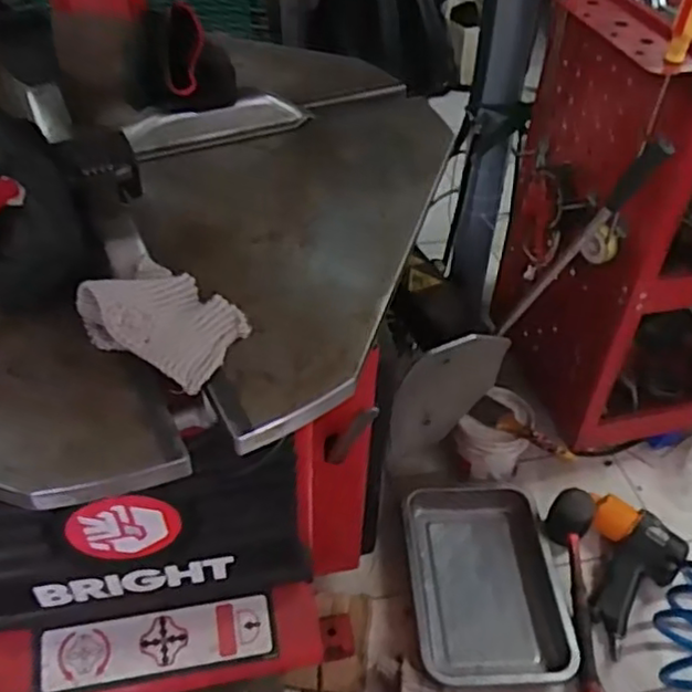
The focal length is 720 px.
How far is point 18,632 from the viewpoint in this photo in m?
0.735

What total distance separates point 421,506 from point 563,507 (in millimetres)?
217

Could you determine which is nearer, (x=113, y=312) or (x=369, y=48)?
(x=113, y=312)

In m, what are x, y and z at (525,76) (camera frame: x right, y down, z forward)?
(0.290, -0.435, 1.170)

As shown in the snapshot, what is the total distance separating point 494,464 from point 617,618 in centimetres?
27.6

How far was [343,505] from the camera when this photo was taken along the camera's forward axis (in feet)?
3.063

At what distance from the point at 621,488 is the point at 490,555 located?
0.900ft

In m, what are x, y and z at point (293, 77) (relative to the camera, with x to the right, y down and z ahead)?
(-0.051, -0.262, 0.706)

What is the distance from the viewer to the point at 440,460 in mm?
1258

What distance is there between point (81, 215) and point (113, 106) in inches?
10.42

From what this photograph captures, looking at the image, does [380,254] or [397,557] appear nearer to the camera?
[380,254]

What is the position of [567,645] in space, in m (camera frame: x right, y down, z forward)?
(0.305, 0.411, 0.994)

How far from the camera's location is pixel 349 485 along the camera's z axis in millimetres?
927

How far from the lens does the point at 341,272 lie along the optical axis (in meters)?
0.493

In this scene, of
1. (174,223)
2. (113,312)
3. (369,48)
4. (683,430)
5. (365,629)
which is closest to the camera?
(113,312)

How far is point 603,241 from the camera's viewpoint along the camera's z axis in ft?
3.126

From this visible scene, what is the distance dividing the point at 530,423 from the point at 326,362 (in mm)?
811

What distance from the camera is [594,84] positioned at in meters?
0.986

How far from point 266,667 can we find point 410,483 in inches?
20.95

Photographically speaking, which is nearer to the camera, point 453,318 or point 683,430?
point 453,318

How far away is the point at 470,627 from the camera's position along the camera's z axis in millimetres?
1029

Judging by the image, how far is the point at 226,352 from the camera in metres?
0.428

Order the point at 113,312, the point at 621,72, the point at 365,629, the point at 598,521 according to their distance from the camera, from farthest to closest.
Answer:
the point at 598,521 > the point at 365,629 > the point at 621,72 > the point at 113,312
